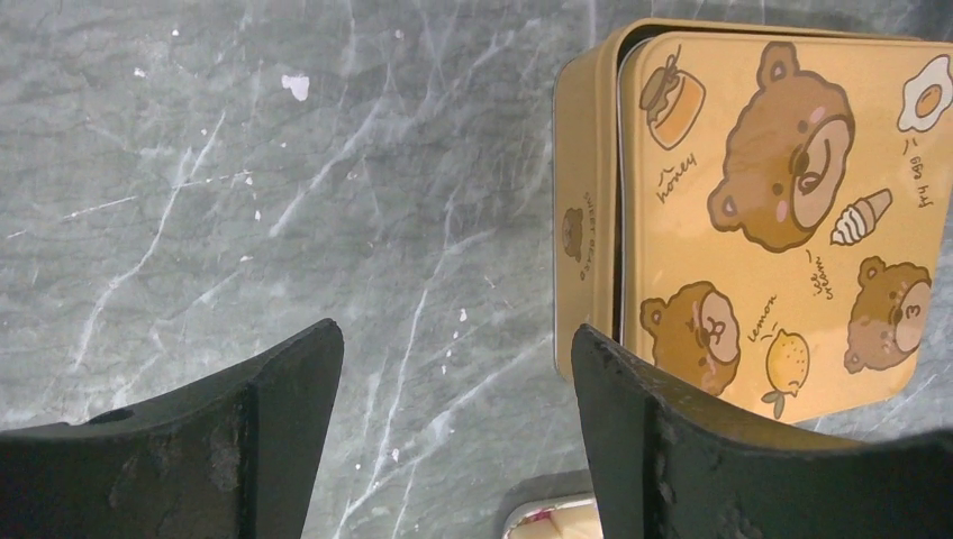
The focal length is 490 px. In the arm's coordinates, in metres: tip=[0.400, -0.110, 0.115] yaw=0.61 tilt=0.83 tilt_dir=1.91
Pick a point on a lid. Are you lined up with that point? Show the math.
Lid: at (789, 157)
Where the gripper would land if lowered straight down: (406, 288)
Offset right in the picture ≈ 0.160 m
Offset up in the picture ≈ 0.064 m
Picture right, in the arm's axes = (cos(yaw), sin(yaw)) = (cos(0.61), sin(0.61)) = (0.820, 0.573)
Picture up, in the arm's axes = (-sin(yaw), cos(yaw)) = (-0.573, 0.820)
Move = offset right × picture right + offset up × picture up = 0.160 × (0.820, 0.573) + 0.064 × (-0.573, 0.820) = (0.095, 0.144) m
Target = tip + move = (0.400, -0.110) + (0.095, 0.144) = (0.495, 0.034) m
Length of the move = √(0.095² + 0.144²) = 0.173 m
Lined up (within 0.02 m)? 0.173 ≥ 0.02, so no
